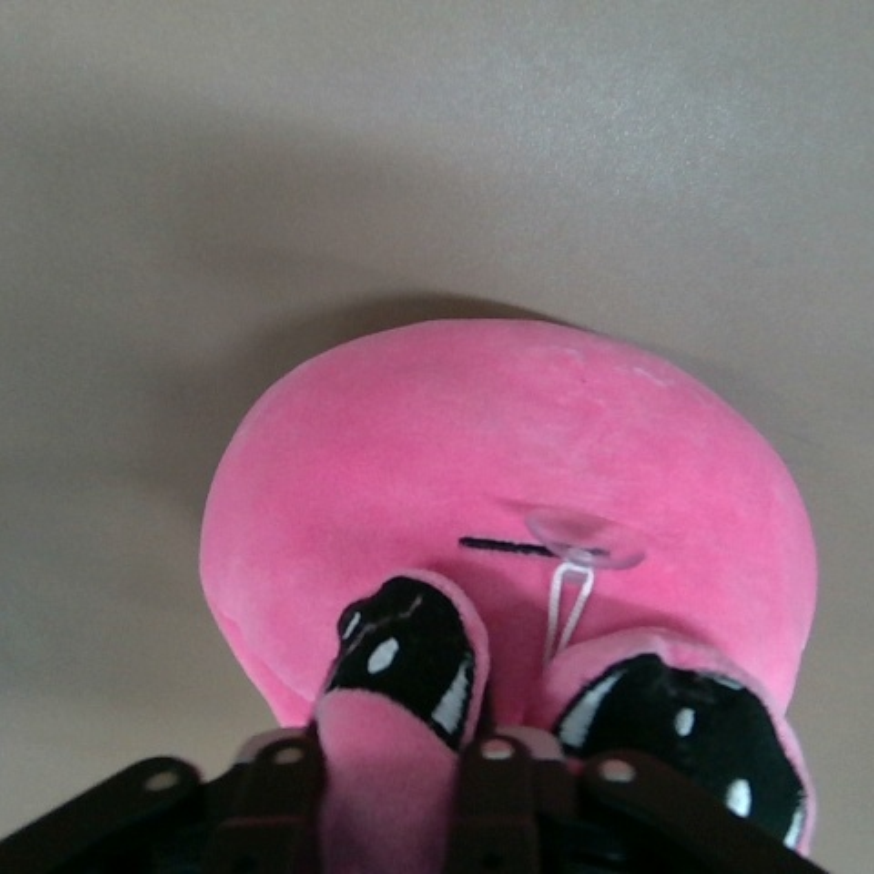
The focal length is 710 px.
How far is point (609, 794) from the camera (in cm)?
10.4
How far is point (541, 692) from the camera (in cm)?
15.3
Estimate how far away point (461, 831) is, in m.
0.090
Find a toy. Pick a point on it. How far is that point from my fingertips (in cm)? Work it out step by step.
Where the fingertips would meet: at (409, 696), depth ≈ 16.4 cm
Toy: at (510, 523), depth ≈ 18.4 cm
Forward = object depth − fingertip depth = 18.4 − 16.4 = 2.0 cm
Right of the fingertips ≈ 2.5 cm
Down from the fingertips ≈ -3.8 cm
Straight-line distance = √(forward² + right² + down²) = √(2.0² + 2.5² + (-3.8)²) = 5.0 cm
